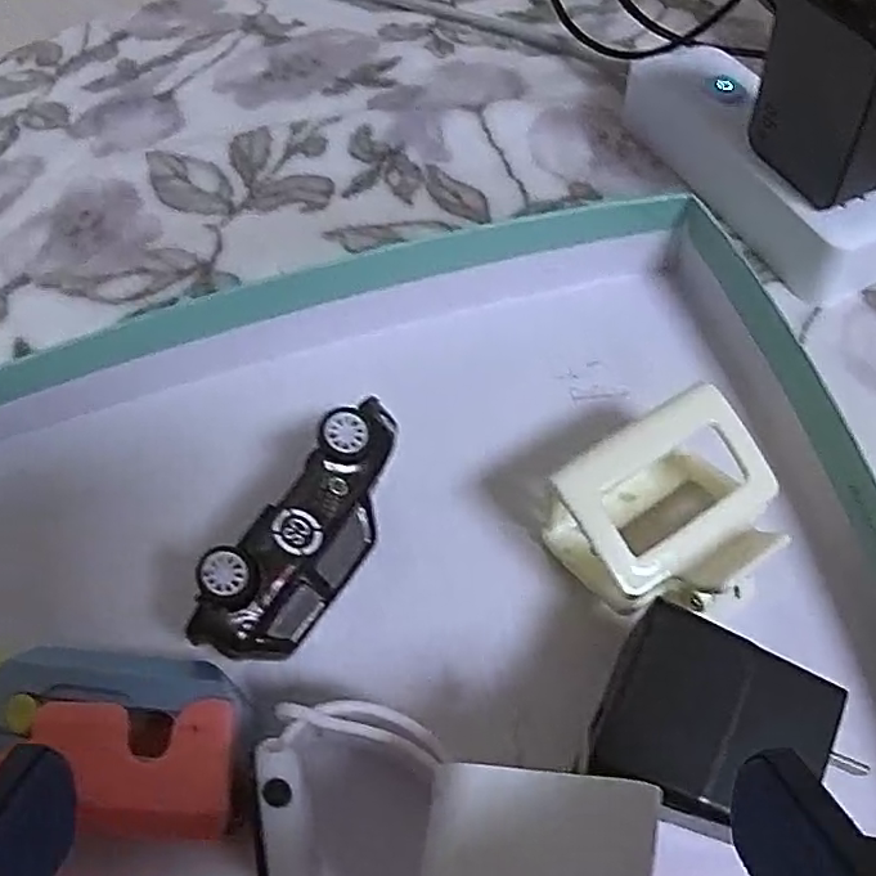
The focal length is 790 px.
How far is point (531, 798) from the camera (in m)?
0.130
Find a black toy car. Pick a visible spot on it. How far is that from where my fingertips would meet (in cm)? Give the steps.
Where the fingertips would meet: at (403, 737), depth ≈ 12.9 cm
Black toy car: at (264, 589), depth ≈ 17.1 cm
Ahead = object depth − fingertip depth = 17.1 − 12.9 = 4.2 cm
Right of the fingertips ≈ -3.0 cm
Down from the fingertips ≈ -2.1 cm
Distance = √(ahead² + right² + down²) = √(4.2² + (-3.0)² + (-2.1)²) = 5.6 cm
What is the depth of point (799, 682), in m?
0.151
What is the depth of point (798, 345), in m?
0.188
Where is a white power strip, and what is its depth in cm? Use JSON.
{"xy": [686, 102], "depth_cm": 24.3}
